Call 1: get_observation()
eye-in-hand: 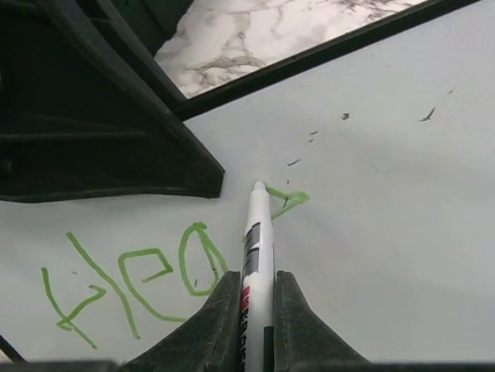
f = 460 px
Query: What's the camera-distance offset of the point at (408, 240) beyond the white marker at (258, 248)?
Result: Taking the white marker at (258, 248) as the reference, the point at (408, 240) is farther away by 1.9 inches.
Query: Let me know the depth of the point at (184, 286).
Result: The camera sees the point at (184, 286) at a depth of 8.1 inches.
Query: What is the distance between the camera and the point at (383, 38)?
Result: From the viewpoint of this photo, the point at (383, 38) is 6.2 inches away.
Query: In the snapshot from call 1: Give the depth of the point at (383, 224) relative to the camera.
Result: The point at (383, 224) lies at roughly 7.5 inches from the camera.
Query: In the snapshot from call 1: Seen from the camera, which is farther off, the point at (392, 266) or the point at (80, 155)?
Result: Out of the point at (392, 266) and the point at (80, 155), the one further from the camera is the point at (392, 266).
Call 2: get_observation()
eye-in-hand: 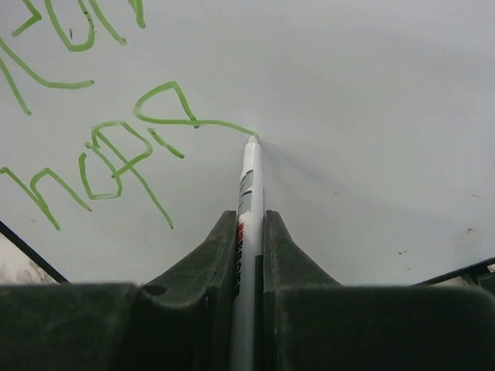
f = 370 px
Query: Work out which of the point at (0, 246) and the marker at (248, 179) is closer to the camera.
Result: The nearer to the camera, of the point at (0, 246) and the marker at (248, 179), is the marker at (248, 179).
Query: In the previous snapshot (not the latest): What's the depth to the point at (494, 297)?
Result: The point at (494, 297) lies at roughly 8.1 inches from the camera.
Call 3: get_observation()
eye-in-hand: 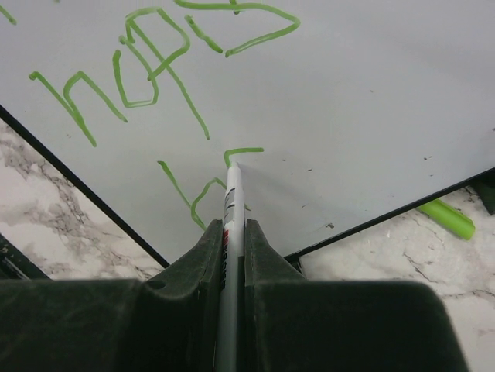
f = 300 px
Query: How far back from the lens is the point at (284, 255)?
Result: In this image, the depth of the point at (284, 255) is roughly 9.0 inches.
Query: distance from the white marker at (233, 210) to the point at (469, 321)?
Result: Taking depth into account, the white marker at (233, 210) and the point at (469, 321) are 7.5 inches apart.
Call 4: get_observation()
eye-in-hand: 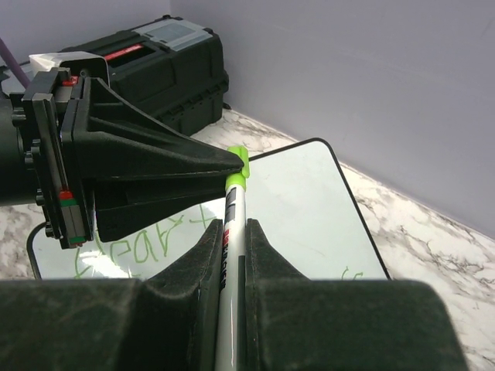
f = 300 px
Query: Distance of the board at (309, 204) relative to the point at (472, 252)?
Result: From the point at (472, 252) to the board at (309, 204) it is 14.0 inches.
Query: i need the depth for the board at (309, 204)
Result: The depth at the board at (309, 204) is 17.2 inches.
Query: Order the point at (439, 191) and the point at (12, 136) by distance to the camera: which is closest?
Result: Of the point at (439, 191) and the point at (12, 136), nearest the camera position is the point at (12, 136).
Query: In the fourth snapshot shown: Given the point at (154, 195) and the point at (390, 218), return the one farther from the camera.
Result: Looking at the point at (154, 195) and the point at (390, 218), the one further back is the point at (390, 218).
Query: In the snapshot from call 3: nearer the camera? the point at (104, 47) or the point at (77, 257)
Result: Of the two, the point at (104, 47) and the point at (77, 257), the one nearest the camera is the point at (104, 47).
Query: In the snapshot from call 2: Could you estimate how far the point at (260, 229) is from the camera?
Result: The distance between the lens and the point at (260, 229) is 5.2 inches.
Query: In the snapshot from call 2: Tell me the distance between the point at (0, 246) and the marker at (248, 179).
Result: The real-world distance between the point at (0, 246) and the marker at (248, 179) is approximately 15.1 inches.
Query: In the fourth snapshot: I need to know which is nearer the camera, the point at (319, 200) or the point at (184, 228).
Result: For the point at (319, 200) versus the point at (184, 228), closer to the camera is the point at (184, 228).
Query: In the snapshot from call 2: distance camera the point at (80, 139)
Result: The distance between the camera and the point at (80, 139) comes out to 6.5 inches.
